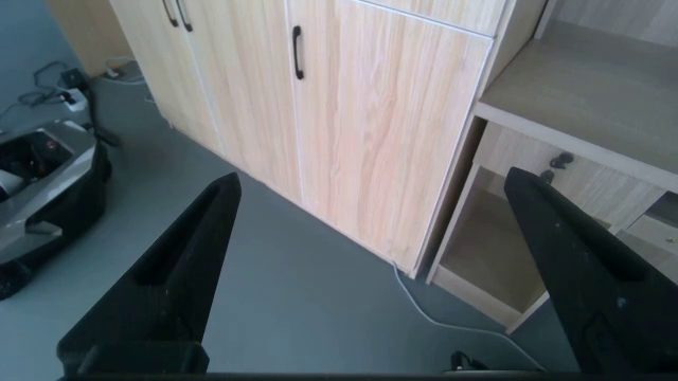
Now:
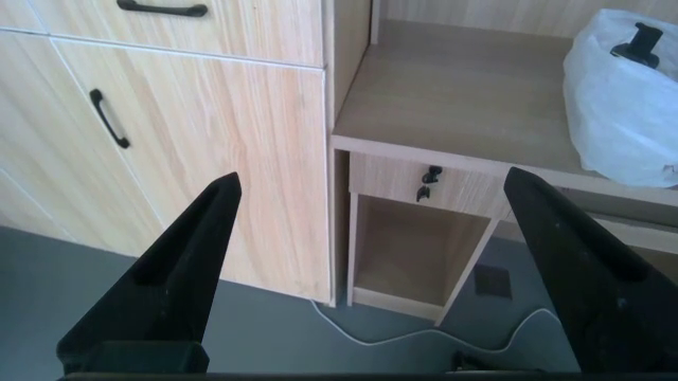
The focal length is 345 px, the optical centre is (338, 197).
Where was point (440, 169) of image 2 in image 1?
[572, 158]
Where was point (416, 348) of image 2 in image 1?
[481, 344]
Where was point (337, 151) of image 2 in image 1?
[476, 119]
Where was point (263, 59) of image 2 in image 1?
[443, 21]
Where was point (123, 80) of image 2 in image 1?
[322, 22]
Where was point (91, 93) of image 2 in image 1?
[293, 29]
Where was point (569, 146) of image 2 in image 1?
out of view
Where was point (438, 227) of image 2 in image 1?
hidden
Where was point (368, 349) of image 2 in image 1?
[433, 326]
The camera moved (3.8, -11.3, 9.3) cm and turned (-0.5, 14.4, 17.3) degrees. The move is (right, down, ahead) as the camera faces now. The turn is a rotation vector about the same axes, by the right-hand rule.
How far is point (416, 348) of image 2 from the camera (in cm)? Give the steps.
Same point in image 1: (481, 344)
Lens distortion: small
Without the rotation = (481, 344) rotated by (0.5, -14.4, -17.3) degrees = (421, 296)
Shift in y = 296 - 348 = -52 px
Pixels from centre = 296 - 197 = 99 px
Depth = (focal length * move down - pixels from centre * move ahead) / shift = (345 * (-11.3) - 99 * 9.3) / (-52) = (-3898.5 - 920.7) / (-52) = -4819.2 / (-52) = 92.7 cm
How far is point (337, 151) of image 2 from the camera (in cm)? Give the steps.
Same point in image 1: (476, 119)
Lens distortion: small
Without the rotation = (476, 119) rotated by (0.5, -14.4, -17.3) degrees = (357, 97)
Shift in y = 97 - 151 = -54 px
Pixels from centre = 97 - 197 = -100 px
Depth = (focal length * move down - pixels from centre * move ahead) / shift = (345 * (-11.3) - (-100) * 9.3) / (-54) = (-3898.5 - (-930)) / (-54) = -2968.5 / (-54) = 55.0 cm
